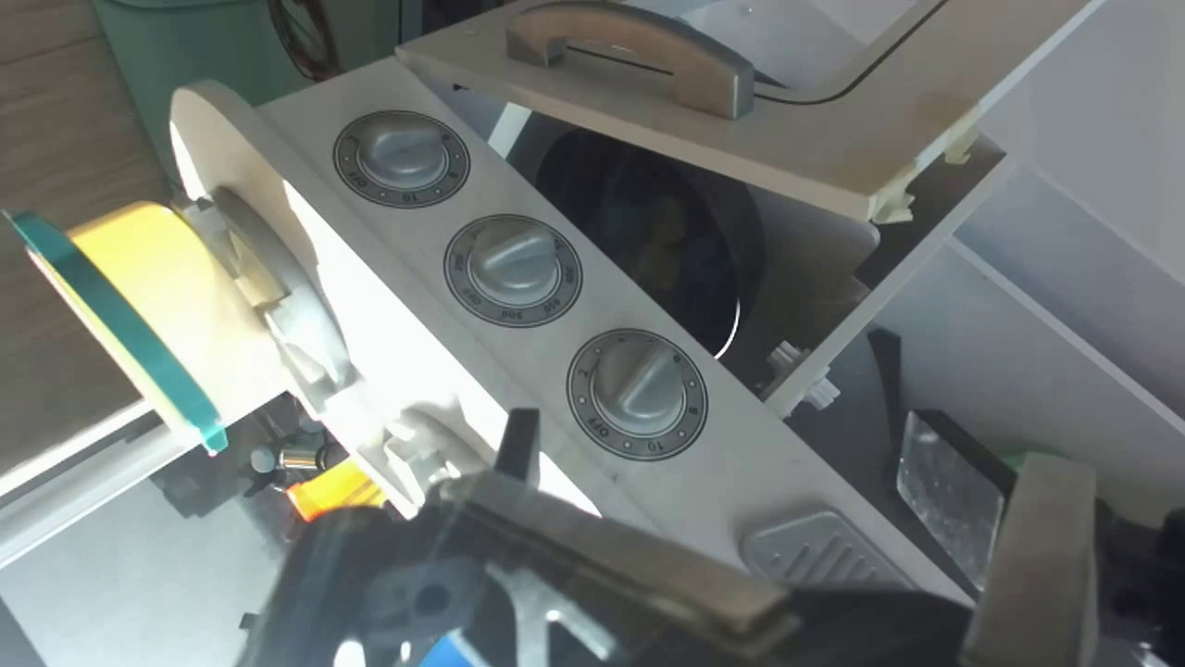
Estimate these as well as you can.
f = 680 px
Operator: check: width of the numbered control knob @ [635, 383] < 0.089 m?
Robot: Yes
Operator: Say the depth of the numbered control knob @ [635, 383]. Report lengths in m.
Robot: 0.262 m
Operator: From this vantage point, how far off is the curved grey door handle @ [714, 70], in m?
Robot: 0.248 m
